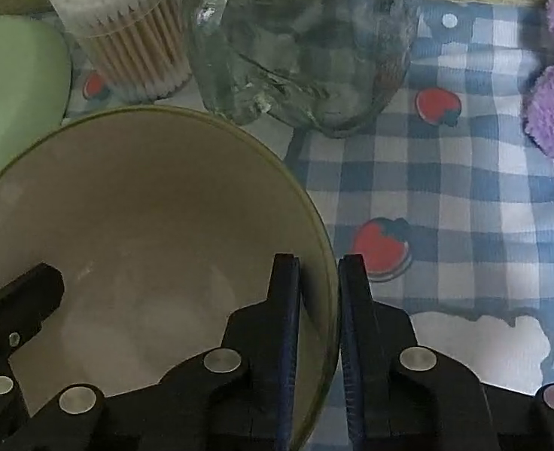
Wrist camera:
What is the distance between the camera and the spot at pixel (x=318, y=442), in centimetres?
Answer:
Approximately 15.9 cm.
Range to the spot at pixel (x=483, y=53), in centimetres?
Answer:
20.9 cm.
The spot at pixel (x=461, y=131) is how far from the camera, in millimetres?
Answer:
Maybe 196 mm.
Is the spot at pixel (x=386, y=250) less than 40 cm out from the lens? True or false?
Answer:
true
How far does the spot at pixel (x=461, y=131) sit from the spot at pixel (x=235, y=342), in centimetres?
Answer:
I get 15.3 cm.
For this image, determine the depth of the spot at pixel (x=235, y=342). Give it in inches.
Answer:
It's roughly 3.6 in from the lens.
